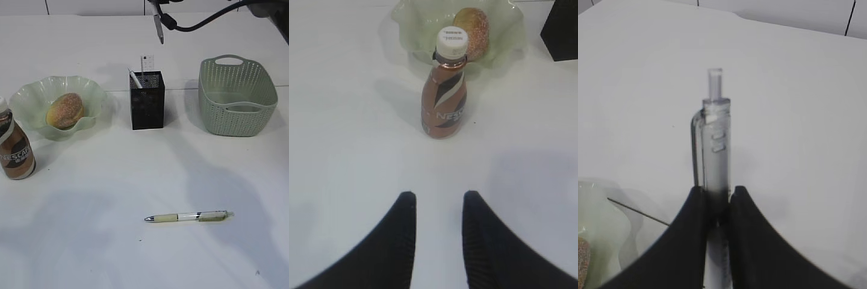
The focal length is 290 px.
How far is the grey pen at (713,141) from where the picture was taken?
4.3 inches
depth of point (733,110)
21.4 inches
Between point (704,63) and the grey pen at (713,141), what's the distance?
22.4 inches
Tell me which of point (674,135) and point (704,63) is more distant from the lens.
point (704,63)
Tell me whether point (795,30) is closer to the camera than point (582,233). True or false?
false
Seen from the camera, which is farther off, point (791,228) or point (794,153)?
point (794,153)
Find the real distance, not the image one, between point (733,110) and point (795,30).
12.6 inches
